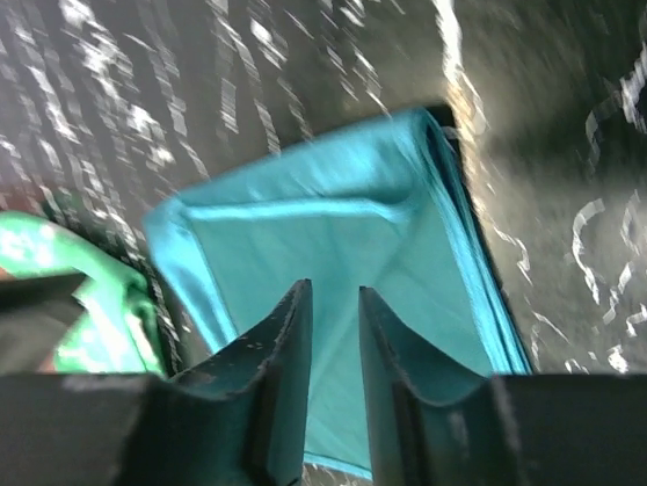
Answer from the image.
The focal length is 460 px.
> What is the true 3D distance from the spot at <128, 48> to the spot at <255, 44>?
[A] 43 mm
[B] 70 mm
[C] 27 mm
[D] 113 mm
[D]
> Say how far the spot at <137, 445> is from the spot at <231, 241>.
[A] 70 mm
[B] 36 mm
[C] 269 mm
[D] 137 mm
[C]
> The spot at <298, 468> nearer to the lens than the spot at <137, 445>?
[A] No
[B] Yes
[A]
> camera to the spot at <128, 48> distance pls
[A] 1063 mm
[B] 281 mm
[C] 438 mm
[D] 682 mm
[B]
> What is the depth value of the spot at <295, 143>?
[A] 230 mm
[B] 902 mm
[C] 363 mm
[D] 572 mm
[A]
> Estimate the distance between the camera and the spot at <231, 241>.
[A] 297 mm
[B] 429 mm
[A]
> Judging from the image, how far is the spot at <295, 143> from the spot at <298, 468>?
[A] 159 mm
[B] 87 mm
[A]
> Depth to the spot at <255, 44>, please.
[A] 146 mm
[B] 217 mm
[B]
